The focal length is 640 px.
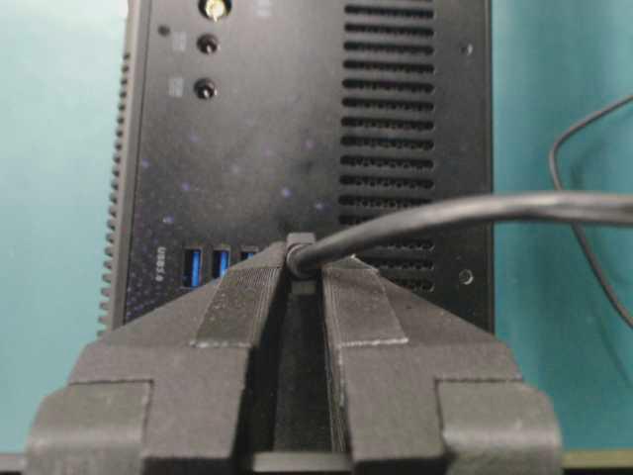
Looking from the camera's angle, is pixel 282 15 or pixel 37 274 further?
pixel 37 274

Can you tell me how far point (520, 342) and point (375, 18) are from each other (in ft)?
0.782

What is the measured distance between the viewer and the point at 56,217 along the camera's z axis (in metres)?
0.366

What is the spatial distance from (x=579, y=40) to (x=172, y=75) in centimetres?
30.5

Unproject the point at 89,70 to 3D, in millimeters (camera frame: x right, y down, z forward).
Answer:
(-131, -103, 377)

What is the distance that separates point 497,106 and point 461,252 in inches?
8.97

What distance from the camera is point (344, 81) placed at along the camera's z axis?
204 mm

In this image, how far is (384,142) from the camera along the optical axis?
0.668ft

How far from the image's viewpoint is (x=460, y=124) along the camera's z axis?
8.03 inches

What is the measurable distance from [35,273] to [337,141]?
0.235 meters

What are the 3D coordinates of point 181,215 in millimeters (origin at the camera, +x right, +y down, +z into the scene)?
(-40, -10, 194)

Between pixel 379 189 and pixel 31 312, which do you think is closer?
pixel 379 189

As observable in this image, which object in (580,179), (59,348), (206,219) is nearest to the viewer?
(206,219)

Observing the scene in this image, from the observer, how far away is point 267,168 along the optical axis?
19.8cm

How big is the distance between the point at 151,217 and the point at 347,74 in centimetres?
7.6

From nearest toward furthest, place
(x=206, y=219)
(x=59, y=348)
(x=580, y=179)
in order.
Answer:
(x=206, y=219) → (x=59, y=348) → (x=580, y=179)

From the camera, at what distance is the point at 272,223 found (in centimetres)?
19.5

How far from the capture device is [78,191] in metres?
0.369

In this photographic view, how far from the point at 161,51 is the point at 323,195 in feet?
0.221

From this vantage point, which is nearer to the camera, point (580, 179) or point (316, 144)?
point (316, 144)

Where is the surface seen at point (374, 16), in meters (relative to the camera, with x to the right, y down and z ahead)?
(0.020, -0.074, 0.207)

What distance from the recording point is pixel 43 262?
0.363 meters

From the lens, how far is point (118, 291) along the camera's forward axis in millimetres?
192
